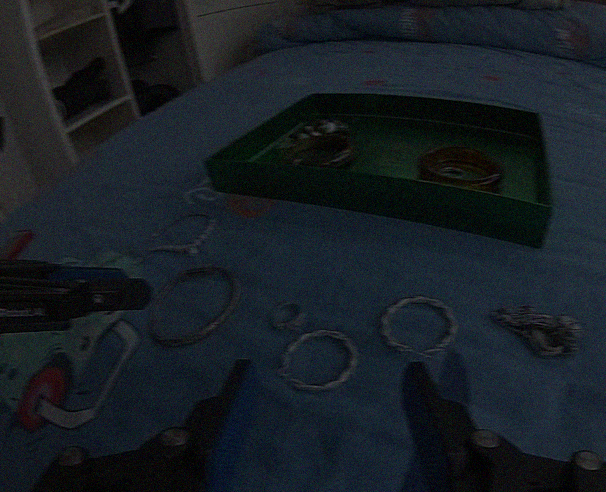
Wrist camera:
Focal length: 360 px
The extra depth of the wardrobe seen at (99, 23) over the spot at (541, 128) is 75.1 centimetres.
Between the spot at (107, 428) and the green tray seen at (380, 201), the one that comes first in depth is the spot at (107, 428).
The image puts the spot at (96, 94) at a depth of 117.4 centimetres.
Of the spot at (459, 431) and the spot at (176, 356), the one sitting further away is the spot at (176, 356).
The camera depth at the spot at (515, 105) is 45.6 centimetres.
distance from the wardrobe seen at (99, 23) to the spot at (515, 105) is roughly 143.2 centimetres
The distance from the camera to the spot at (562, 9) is 80.5 centimetres.
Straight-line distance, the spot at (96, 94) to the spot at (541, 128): 146.1 centimetres.
